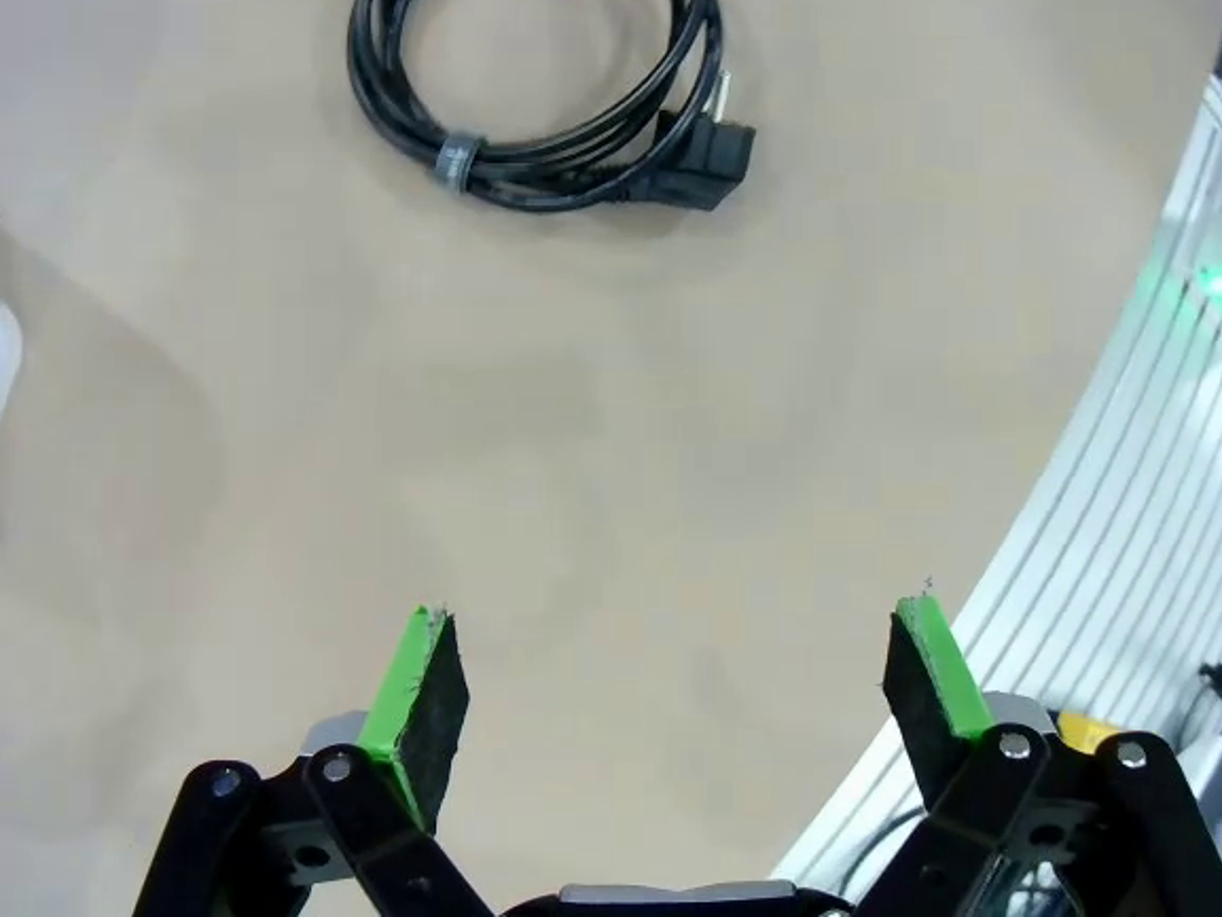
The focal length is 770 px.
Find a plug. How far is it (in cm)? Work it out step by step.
Pixel: (704, 170)
Edges: (683, 140), (737, 185)
Apparent size = sqrt((737 - 683)**2 + (185 - 140)**2) = 70 px
Actual size ~ 2.6 cm
Distance from the camera = focal length * actual size / apparent size = 770 * 2.6 / 70 = 28.6 cm
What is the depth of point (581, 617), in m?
0.285
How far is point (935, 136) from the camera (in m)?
0.322
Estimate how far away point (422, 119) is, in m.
0.258
